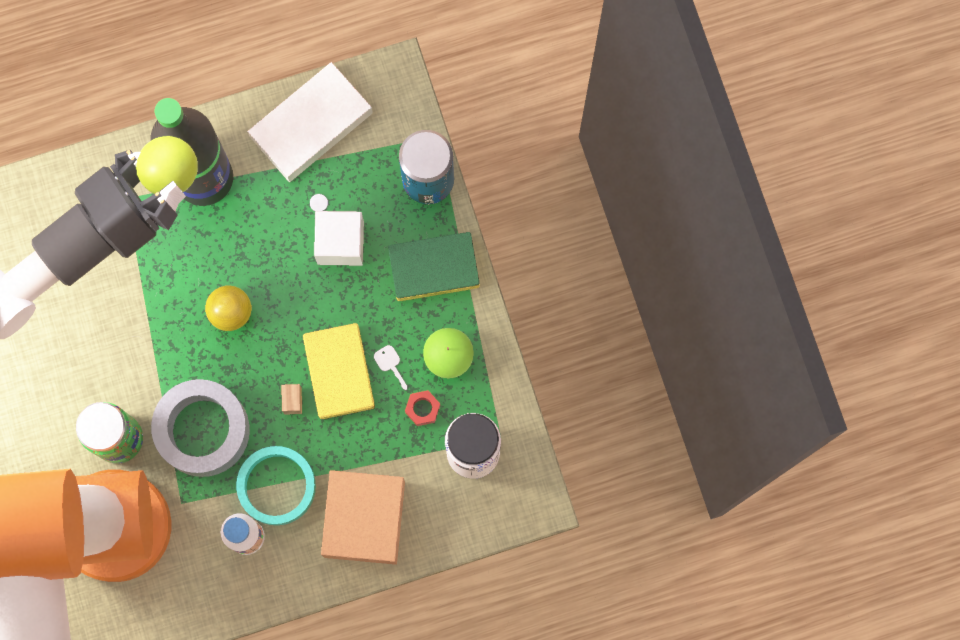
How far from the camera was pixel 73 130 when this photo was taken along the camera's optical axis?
11.208 ft

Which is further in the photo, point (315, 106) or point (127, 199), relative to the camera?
point (315, 106)

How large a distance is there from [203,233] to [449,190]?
0.32 m

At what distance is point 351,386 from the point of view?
2490 mm

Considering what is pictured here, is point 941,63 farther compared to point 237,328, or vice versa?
point 941,63

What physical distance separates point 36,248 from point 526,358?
1300 mm

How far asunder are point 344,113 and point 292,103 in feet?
0.22

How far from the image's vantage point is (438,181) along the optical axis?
8.038 ft

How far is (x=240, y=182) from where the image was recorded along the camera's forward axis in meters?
2.56

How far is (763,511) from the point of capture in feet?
10.83

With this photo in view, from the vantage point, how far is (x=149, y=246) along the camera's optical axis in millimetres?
2546

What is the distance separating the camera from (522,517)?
8.155 feet

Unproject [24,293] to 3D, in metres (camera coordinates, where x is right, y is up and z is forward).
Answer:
(-0.497, 0.029, 2.191)

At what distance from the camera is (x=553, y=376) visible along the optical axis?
334.2cm

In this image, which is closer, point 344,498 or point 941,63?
point 344,498

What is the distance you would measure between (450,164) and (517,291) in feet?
3.09

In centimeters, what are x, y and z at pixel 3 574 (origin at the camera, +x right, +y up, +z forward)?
(-44.7, -23.9, 188.5)

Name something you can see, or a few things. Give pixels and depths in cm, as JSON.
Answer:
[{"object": "coin", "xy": [318, 202], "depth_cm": 255.4}, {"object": "ball", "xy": [228, 308], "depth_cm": 247.5}]
